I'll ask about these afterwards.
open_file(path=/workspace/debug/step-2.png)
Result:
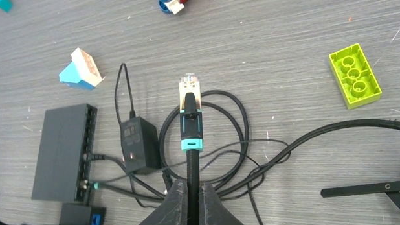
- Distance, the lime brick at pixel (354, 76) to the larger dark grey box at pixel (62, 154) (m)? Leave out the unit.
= 0.43
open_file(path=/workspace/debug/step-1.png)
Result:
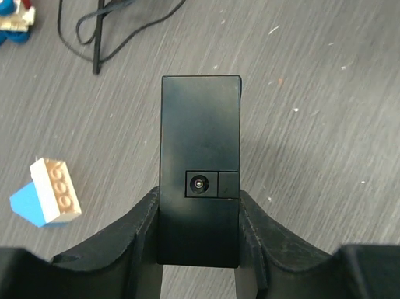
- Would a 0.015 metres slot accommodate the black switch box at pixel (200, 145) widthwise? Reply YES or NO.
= NO
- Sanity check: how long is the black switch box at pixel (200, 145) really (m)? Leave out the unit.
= 0.06
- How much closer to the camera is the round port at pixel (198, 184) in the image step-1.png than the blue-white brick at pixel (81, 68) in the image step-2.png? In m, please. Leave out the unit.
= 0.36
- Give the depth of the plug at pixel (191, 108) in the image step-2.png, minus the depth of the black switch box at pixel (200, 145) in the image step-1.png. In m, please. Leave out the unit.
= 0.03
